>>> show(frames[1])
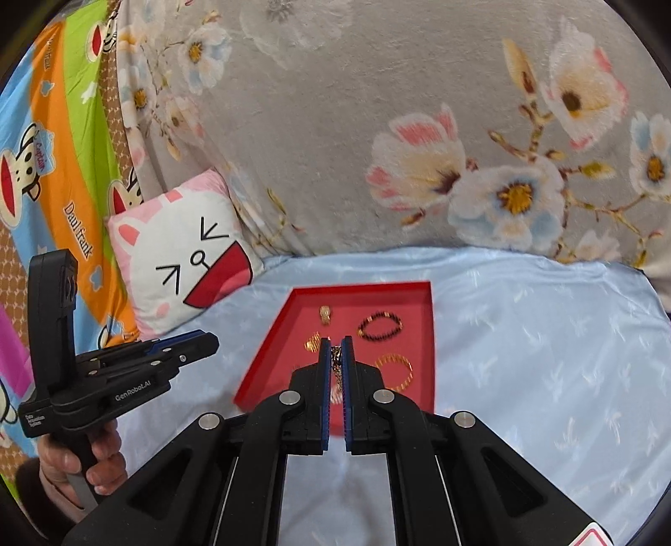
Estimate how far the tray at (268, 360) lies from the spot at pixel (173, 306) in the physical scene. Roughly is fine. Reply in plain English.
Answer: The Euclidean distance from the spot at pixel (173, 306) to the tray at (268, 360) measures 300 millimetres.
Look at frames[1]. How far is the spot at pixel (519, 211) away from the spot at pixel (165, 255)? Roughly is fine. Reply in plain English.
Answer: The vector from the spot at pixel (519, 211) to the spot at pixel (165, 255) has a length of 709 millimetres.
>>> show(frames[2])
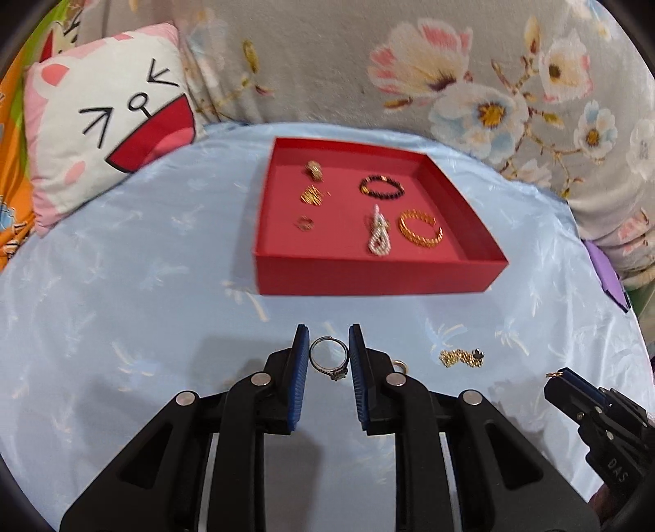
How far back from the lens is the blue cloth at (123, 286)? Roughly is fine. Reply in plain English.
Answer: The depth of the blue cloth at (123, 286) is 179 millimetres.
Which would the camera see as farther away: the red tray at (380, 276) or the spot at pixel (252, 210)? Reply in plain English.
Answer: Given the red tray at (380, 276) and the spot at pixel (252, 210), the farther one from the lens is the spot at pixel (252, 210).
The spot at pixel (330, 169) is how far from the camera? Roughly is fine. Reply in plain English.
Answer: In this image, the depth of the spot at pixel (330, 169) is roughly 364 millimetres.
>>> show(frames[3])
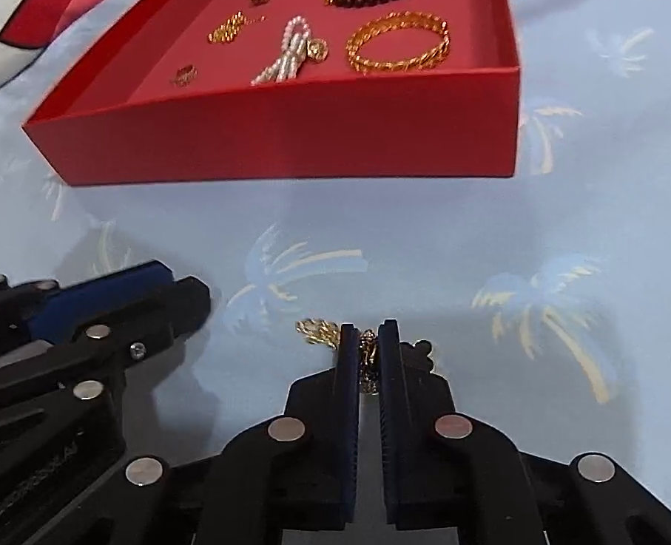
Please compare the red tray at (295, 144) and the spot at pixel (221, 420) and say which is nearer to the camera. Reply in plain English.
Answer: Looking at the red tray at (295, 144) and the spot at pixel (221, 420), the camera sits closer to the spot at pixel (221, 420).
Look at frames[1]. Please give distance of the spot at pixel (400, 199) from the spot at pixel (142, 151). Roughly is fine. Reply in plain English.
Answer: As the crow flies, the spot at pixel (400, 199) to the spot at pixel (142, 151) is 671 millimetres.
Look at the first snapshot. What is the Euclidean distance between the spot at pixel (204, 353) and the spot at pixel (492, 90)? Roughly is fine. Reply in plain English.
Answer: The estimated distance from the spot at pixel (492, 90) to the spot at pixel (204, 353) is 449 millimetres.
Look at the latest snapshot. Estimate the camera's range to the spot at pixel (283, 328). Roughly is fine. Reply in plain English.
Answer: The range from the camera to the spot at pixel (283, 328) is 151 millimetres.
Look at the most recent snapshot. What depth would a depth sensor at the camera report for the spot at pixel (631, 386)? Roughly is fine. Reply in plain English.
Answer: The camera sees the spot at pixel (631, 386) at a depth of 110 millimetres.
